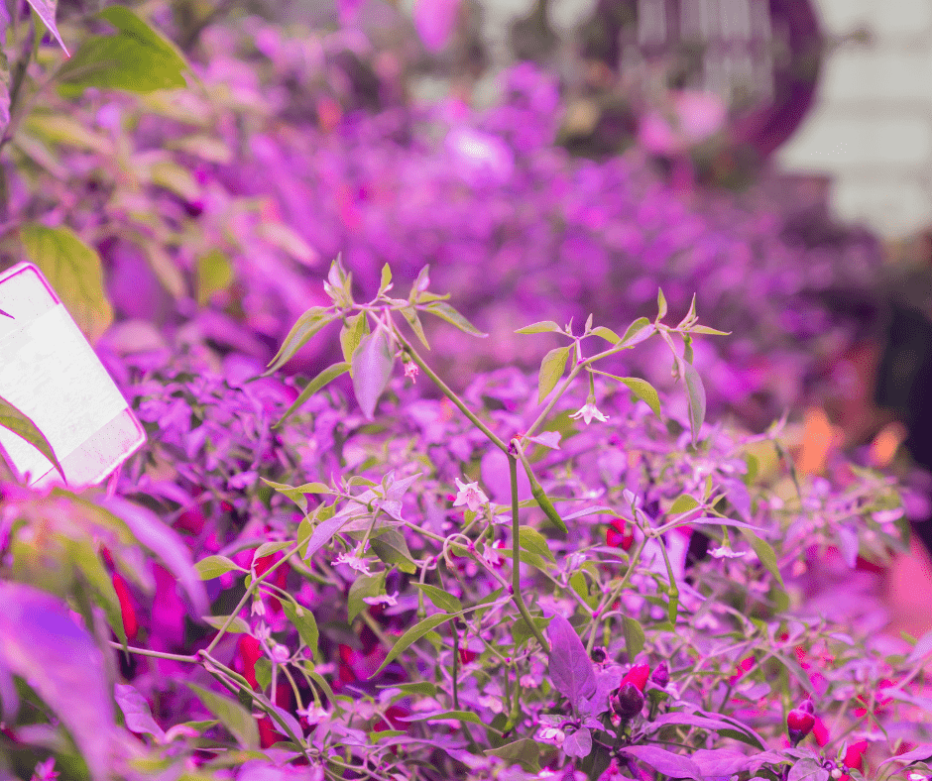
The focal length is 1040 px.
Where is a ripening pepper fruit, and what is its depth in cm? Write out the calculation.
Location: (126, 607)
Opposite edges: (117, 572), (134, 639)
Size in pixels = √((134 − 117)² + (639 − 572)²) = 69 px
Real size ≈ 3.2 cm
Depth = focal length × real size ÷ size in pixels = 1040 × 3.2 ÷ 69 = 48.2 cm
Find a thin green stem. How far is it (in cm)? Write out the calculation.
Location: (518, 560)
Opposite edges: (506, 451), (545, 651)
Size in pixels = √((545 − 506)² + (651 − 451)²) = 204 px
Real size ≈ 7.5 cm
Depth = focal length × real size ÷ size in pixels = 1040 × 7.5 ÷ 204 = 38.2 cm
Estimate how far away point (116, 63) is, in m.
0.577
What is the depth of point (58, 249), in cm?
60.3
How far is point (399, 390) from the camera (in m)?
0.615
